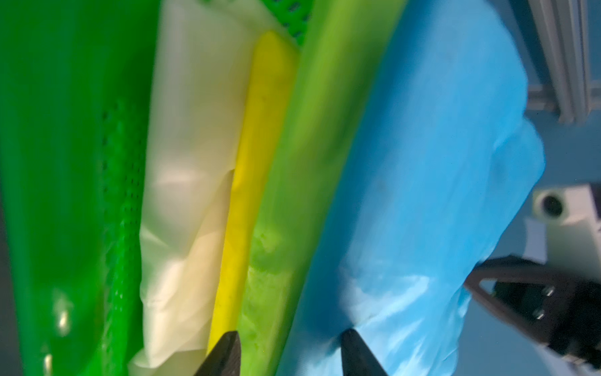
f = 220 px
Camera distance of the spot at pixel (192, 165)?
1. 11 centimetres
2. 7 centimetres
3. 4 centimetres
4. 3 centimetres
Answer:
1
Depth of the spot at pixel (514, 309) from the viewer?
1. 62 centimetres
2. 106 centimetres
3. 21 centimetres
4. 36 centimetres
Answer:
3
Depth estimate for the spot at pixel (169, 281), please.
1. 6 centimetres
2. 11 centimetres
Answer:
2
